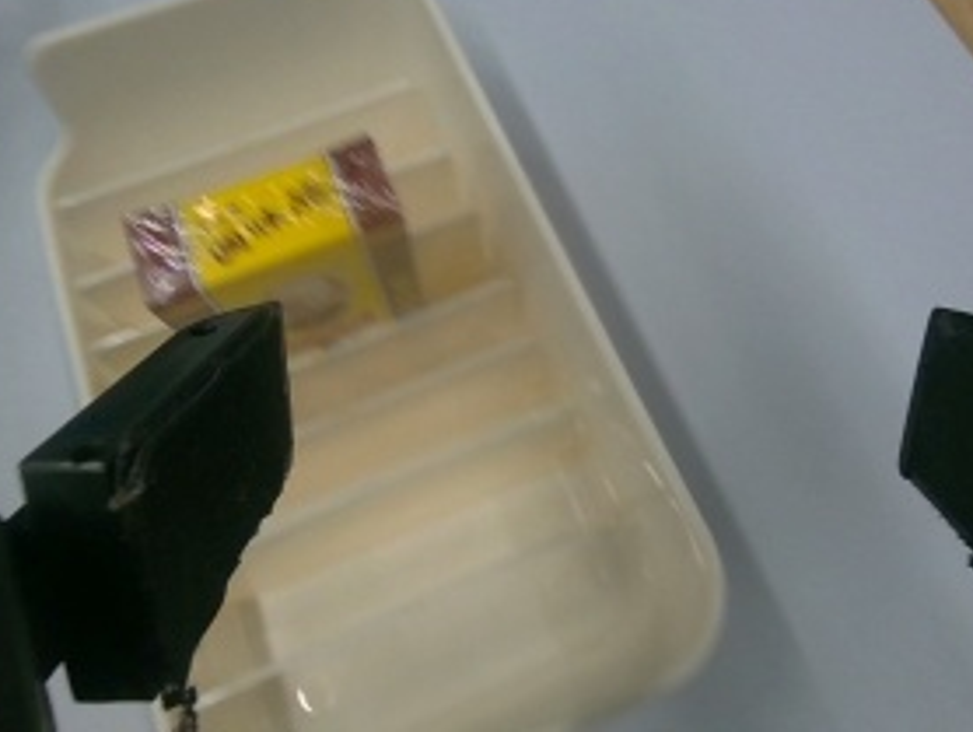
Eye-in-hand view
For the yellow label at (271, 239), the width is 0.04 metres.
